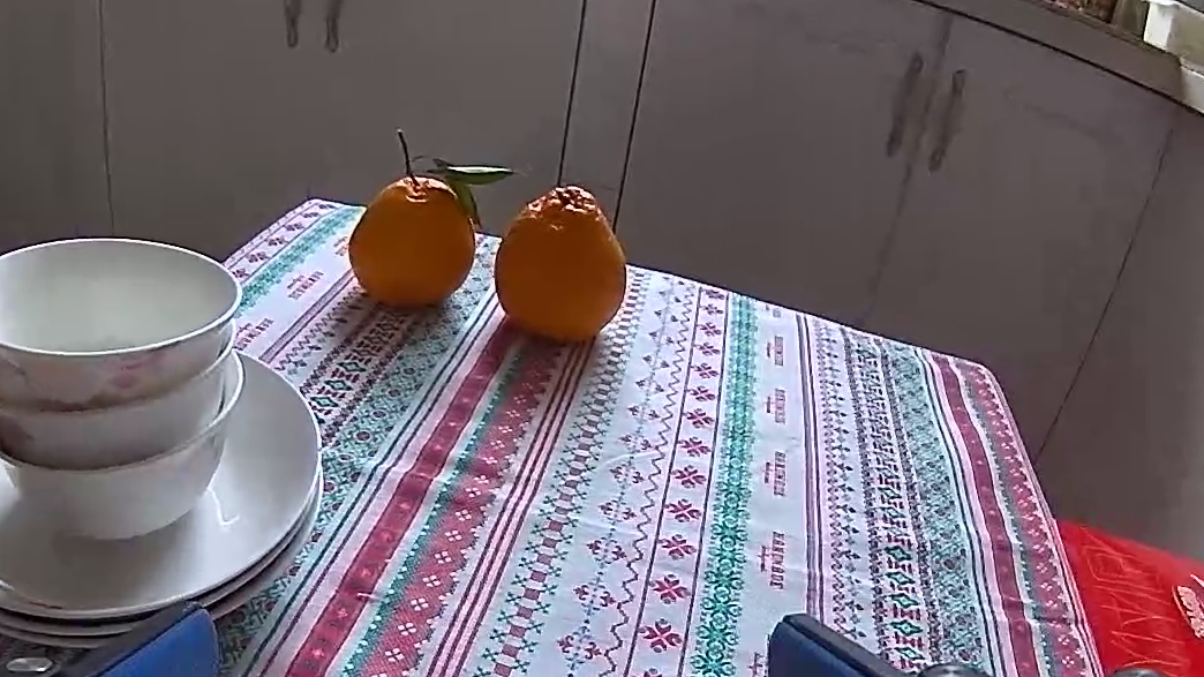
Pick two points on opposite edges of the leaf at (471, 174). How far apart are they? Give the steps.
Actual size ~ 4.5 cm
Endpoints: (435, 169), (506, 179)
Apparent size = sqrt((506 - 435)**2 + (179 - 169)**2) = 72 px
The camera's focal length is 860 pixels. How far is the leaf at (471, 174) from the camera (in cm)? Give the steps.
Distance from the camera = focal length * actual size / apparent size = 860 * 4.5 / 72 = 53.8 cm
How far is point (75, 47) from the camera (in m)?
1.183
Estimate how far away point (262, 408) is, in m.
0.384
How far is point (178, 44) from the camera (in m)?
1.155
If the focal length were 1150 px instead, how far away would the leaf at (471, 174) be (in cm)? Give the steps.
Distance from the camera = focal length * actual size / apparent size = 1150 * 4.5 / 72 = 71.9 cm
